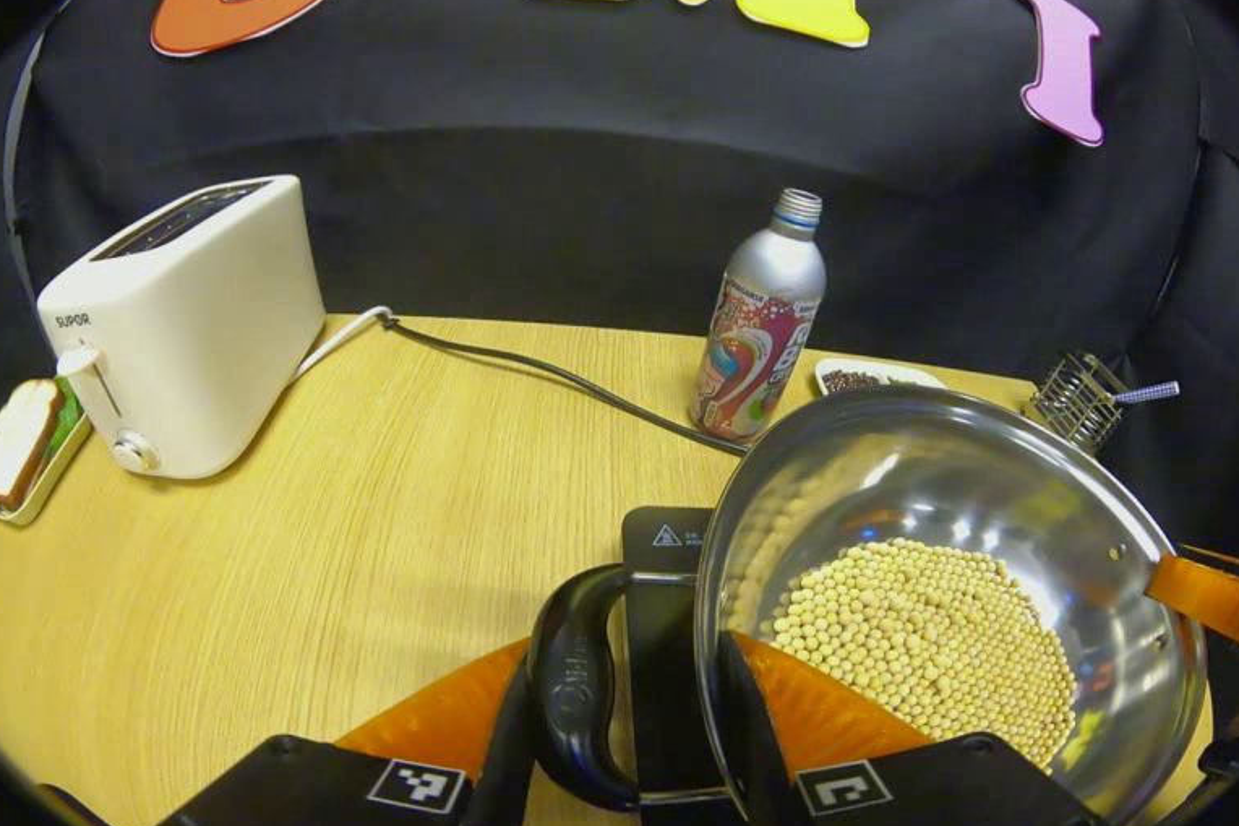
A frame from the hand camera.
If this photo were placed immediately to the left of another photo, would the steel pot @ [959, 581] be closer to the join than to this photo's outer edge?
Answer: Yes.
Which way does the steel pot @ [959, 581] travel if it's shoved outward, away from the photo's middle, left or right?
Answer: Right.
